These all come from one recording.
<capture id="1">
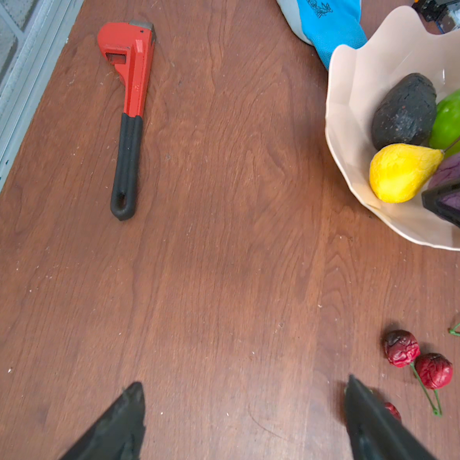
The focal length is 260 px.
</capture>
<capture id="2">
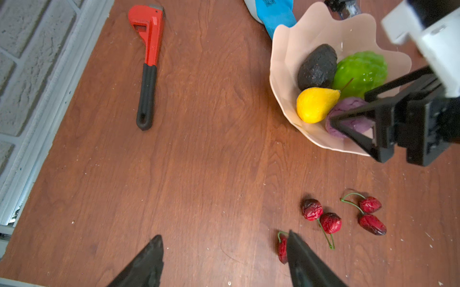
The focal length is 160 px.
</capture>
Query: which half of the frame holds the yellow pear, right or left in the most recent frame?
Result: right
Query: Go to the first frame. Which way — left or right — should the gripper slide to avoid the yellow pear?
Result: left
